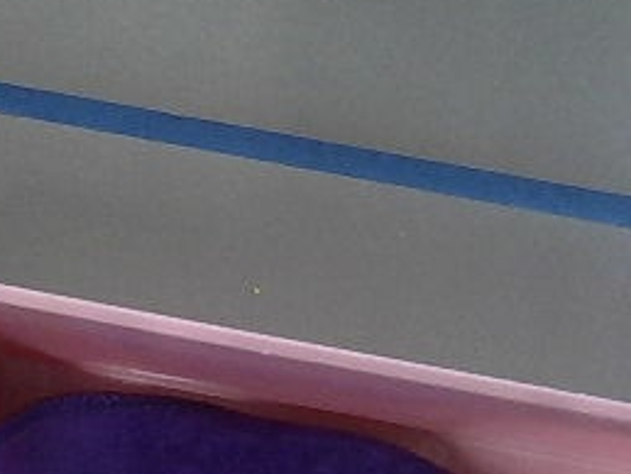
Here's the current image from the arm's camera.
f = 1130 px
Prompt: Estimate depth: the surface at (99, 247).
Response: Close to 0.366 m.

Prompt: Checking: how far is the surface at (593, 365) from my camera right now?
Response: 0.379 m, roughly.

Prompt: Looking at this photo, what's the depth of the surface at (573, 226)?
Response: Approximately 0.386 m.

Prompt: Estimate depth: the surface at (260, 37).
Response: 0.384 m.

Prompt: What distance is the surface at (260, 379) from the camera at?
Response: Roughly 0.314 m.

